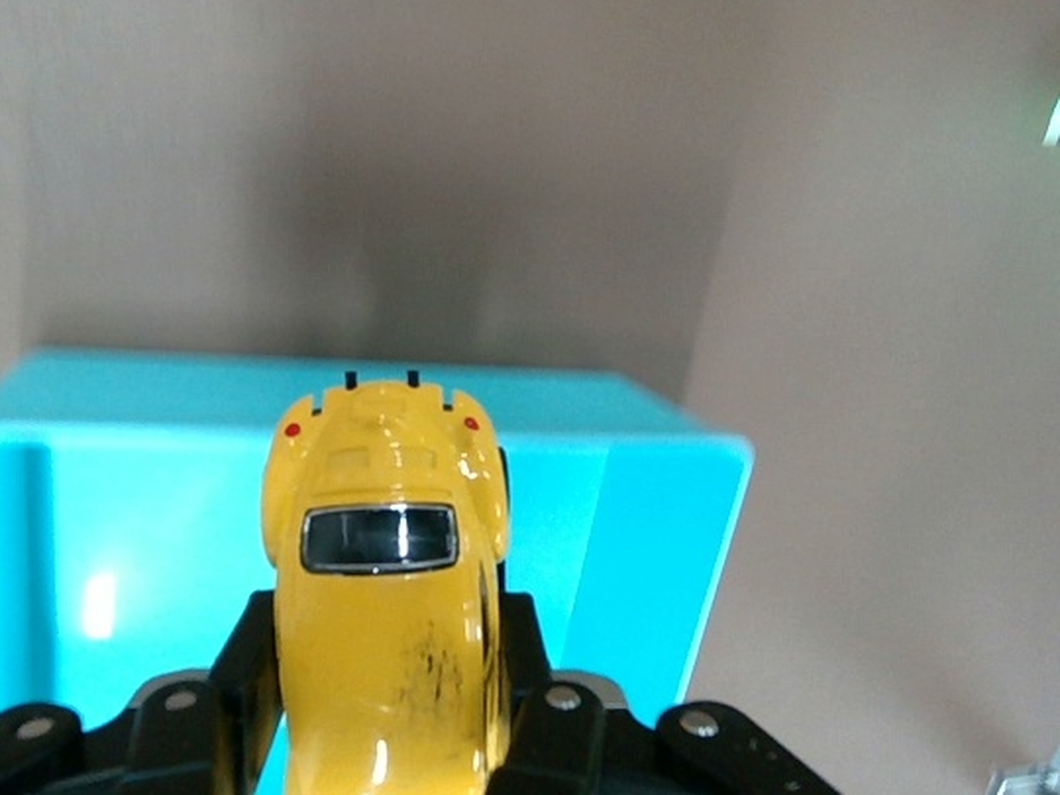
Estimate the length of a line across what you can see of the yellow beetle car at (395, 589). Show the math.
Actual size ≈ 3.9 cm
Opposite edges: (276, 591), (502, 589)
Size in the image = √((502 − 276)² + (591 − 589)²) = 226 px
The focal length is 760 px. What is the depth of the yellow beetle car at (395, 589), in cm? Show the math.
Depth = focal length × actual size / size in the image = 760 × 3.9 / 226 = 13.1 cm
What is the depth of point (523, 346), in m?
0.39
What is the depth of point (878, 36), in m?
0.39
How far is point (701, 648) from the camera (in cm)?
50.4
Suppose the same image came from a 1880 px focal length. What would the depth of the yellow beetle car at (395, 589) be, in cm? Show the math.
Depth = focal length × actual size / size in the image = 1880 × 3.9 / 226 = 32.4 cm
